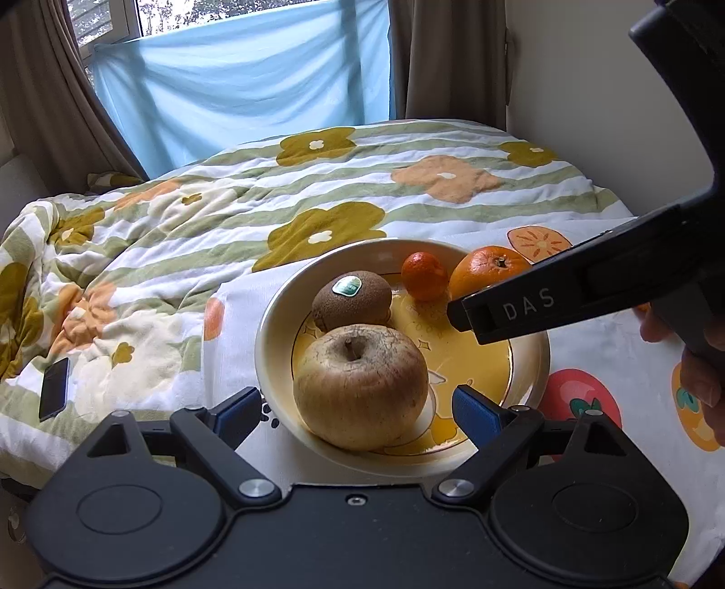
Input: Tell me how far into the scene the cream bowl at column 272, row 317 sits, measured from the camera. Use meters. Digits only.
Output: 0.233
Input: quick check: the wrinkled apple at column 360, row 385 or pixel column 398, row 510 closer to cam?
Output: pixel column 398, row 510
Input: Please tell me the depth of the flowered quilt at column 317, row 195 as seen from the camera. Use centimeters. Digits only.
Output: 77.9
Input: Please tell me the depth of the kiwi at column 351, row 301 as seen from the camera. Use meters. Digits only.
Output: 0.225
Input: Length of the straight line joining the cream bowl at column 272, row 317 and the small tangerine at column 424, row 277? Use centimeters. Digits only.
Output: 11.5
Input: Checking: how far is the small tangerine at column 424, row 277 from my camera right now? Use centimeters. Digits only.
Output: 24.9
